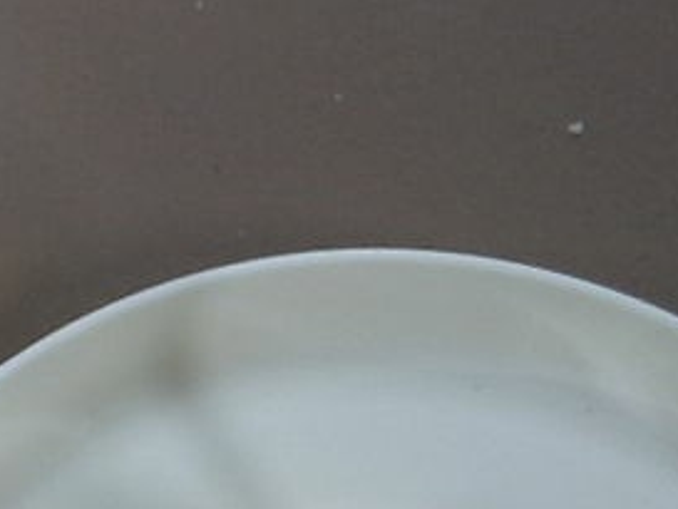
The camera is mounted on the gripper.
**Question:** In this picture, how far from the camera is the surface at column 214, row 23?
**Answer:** approx. 7.4 in

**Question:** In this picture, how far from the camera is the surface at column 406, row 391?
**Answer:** approx. 6.8 in

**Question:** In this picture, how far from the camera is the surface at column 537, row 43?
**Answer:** approx. 7.5 in

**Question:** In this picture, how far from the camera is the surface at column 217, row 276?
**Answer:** approx. 6.4 in

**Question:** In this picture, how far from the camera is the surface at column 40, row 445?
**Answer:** approx. 6.4 in

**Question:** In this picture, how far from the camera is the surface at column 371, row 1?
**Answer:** approx. 7.4 in

